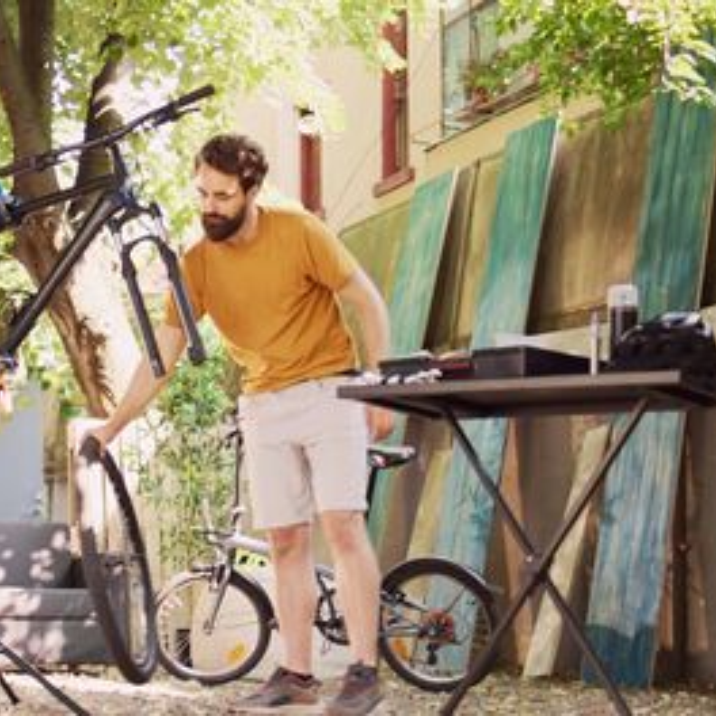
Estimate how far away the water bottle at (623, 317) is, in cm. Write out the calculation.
Edge pixels: (614, 284), (616, 356)
True span ≈ 17.1 cm
Span in pixels = sqrt((616 - 614)^2 + (356 - 284)^2) = 72 px
Focal length ≈ 1820 px
Depth = focal length * true span / span in pixels = 1820 * 17.1 / 72 = 432.3 cm
